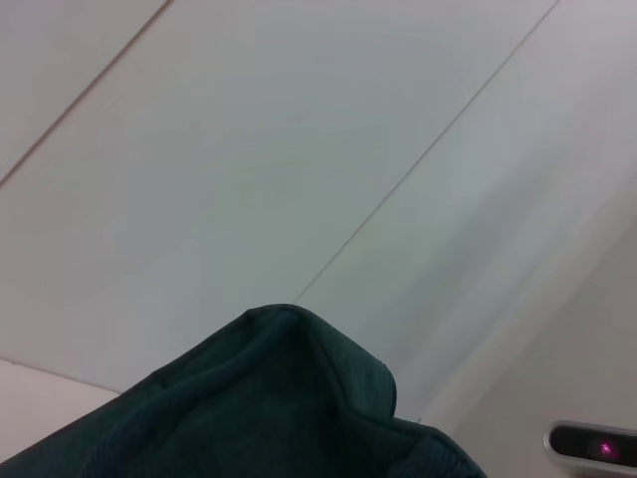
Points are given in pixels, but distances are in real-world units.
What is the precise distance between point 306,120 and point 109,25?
0.20 m

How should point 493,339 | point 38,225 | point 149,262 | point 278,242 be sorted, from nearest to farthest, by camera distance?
point 38,225
point 149,262
point 278,242
point 493,339

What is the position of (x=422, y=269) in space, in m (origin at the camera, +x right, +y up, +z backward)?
(0.161, -0.041, -0.882)

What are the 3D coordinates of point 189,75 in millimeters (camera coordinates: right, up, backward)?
(-88, 120, -439)

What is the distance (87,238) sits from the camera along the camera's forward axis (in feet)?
1.52

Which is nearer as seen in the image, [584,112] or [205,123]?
[205,123]

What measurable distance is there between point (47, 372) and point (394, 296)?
49.4cm

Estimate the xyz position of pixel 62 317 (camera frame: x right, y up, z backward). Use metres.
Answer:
(-0.201, -0.061, -0.493)

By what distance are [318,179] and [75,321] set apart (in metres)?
0.26

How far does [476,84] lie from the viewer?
2.278 ft

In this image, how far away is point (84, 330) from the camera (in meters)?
0.52

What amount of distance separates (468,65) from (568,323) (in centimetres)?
115.9

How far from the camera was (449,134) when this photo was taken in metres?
0.72

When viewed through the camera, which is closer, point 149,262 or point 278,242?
point 149,262

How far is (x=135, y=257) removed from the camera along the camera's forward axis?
505mm

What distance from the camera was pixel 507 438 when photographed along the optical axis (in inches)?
61.83

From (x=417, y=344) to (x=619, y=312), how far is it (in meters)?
0.83

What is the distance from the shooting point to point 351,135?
0.60 meters

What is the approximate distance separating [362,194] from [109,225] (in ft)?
0.97

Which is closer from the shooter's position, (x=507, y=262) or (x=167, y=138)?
(x=167, y=138)

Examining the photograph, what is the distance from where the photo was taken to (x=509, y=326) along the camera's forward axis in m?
1.36

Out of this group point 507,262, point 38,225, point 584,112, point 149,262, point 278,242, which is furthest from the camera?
point 507,262

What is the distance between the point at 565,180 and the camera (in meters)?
1.06
